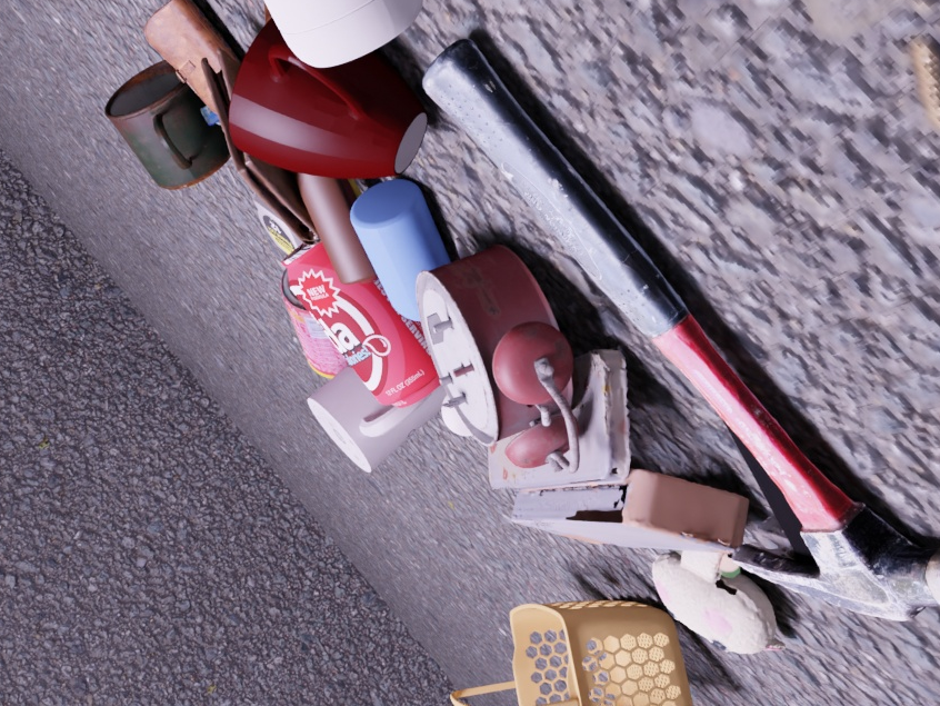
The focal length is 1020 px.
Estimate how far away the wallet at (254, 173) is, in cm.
69.3
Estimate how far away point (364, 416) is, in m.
0.831
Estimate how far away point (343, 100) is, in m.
0.499
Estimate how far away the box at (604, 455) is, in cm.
65.2
